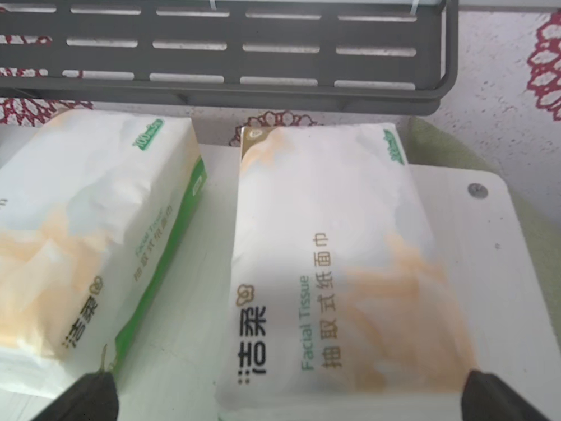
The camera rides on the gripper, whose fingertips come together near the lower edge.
the grey wall rack located at (351,58) along-axis distance ahead of gripper:
0.306 metres.
the white tissue pack located at (18,300) along-axis distance ahead of gripper:
0.041 metres.
end effector lateral offset to the white tissue pack located at (18,300):
Left: 0.099 metres.
L/R of the grey wall rack located at (351,58) w.r.t. gripper:
Right.
tool-frame up/down offset to the grey wall rack located at (351,58):
Up: 0.028 metres.
